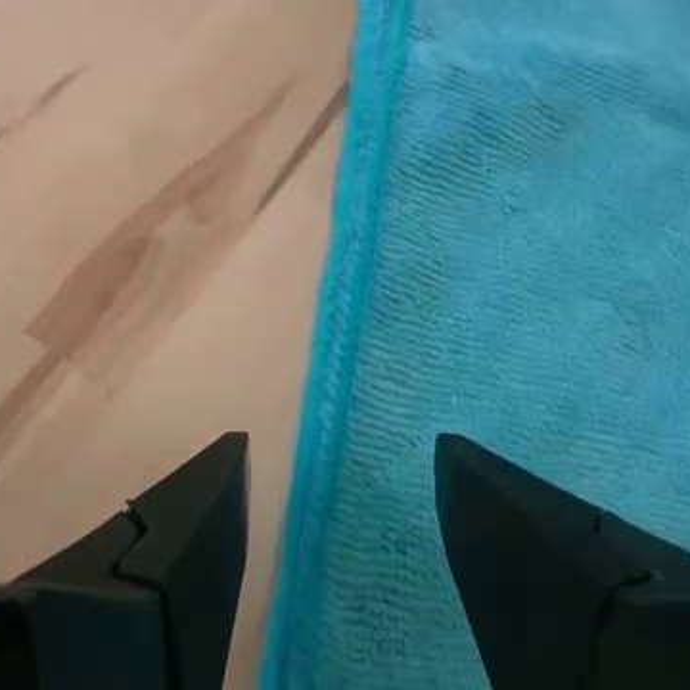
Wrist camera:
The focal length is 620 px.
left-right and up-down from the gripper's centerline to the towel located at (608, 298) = 0.06 m right and 0.02 m up
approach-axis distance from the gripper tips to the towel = 0.04 m
